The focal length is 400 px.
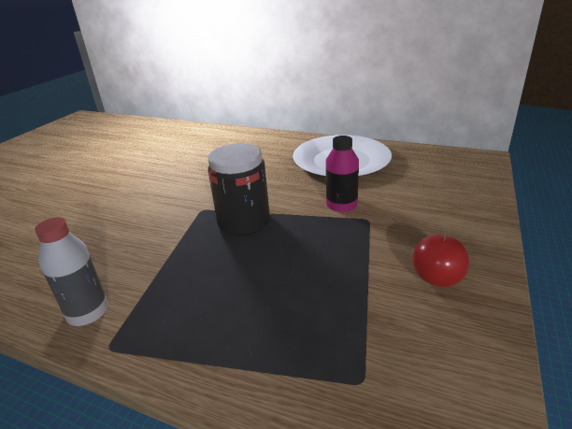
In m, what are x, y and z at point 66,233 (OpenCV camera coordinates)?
(-0.239, 0.020, 0.442)

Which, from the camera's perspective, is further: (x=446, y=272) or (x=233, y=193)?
(x=233, y=193)

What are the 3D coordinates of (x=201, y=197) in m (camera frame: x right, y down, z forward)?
(-0.152, -0.031, 0.723)

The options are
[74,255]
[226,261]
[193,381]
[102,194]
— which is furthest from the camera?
[102,194]

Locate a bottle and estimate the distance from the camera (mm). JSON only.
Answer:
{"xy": [342, 176], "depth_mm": 620}

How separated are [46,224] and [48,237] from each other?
0.061ft

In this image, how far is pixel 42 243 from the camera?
437 mm

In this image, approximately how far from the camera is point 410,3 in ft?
2.656

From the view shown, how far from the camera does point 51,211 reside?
71.4cm

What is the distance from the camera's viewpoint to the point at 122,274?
1.842 feet

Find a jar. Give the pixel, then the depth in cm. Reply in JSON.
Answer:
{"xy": [238, 188], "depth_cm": 56.7}

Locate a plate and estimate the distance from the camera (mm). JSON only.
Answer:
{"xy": [321, 147], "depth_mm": 854}

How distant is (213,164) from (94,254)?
0.227 m

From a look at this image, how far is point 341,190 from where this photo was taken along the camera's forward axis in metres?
0.634

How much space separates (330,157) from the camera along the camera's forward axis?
2.043ft

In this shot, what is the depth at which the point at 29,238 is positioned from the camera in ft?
2.126

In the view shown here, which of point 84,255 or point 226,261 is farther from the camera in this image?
point 226,261

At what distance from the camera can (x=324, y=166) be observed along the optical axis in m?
0.786

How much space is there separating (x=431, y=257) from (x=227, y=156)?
304 mm

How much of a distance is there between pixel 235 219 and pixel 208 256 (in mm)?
66
